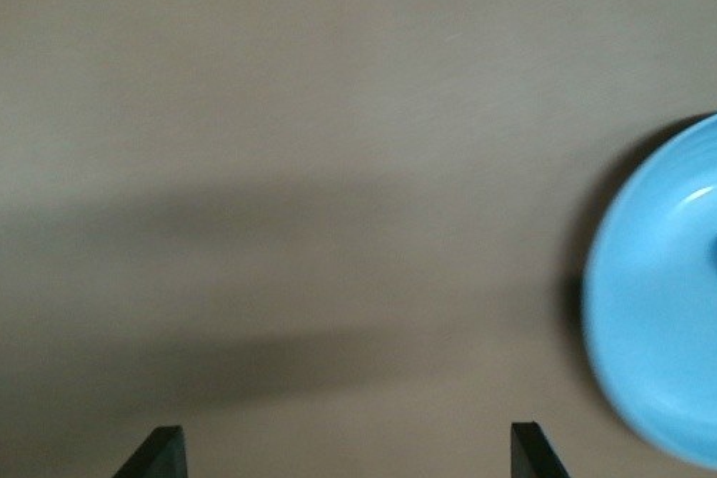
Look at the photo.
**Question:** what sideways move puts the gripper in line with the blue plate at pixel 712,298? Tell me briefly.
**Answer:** 0.194 m to the right, approximately.

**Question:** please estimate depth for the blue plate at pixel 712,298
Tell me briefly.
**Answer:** The blue plate at pixel 712,298 sits about 0.307 m away.

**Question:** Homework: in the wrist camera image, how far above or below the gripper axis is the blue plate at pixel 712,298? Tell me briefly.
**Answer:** Go 0.005 m up.

